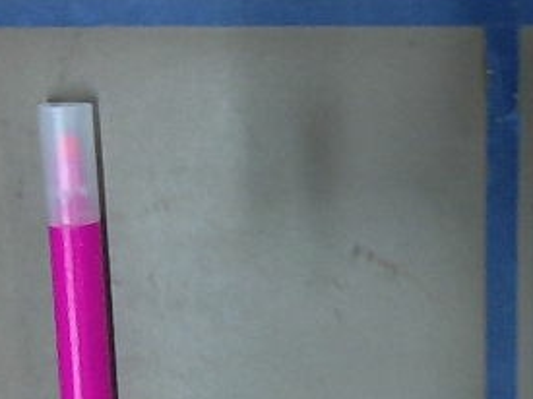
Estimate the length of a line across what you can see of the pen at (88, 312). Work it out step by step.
Real size ≈ 1.5 cm
Edge pixels: (55, 315), (107, 311)
Size in the image = √((107 − 55)² + (315 − 311)²) = 52 px
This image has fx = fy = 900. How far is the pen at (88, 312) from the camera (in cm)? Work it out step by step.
Distance from the camera = focal length × real size / size in the image = 900 × 1.5 / 52 = 26.0 cm
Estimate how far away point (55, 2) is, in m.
0.27
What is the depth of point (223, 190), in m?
0.27
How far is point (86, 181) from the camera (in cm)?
26.8
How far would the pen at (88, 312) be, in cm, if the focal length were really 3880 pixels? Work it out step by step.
Distance from the camera = focal length × real size / size in the image = 3880 × 1.5 / 52 = 111.9 cm
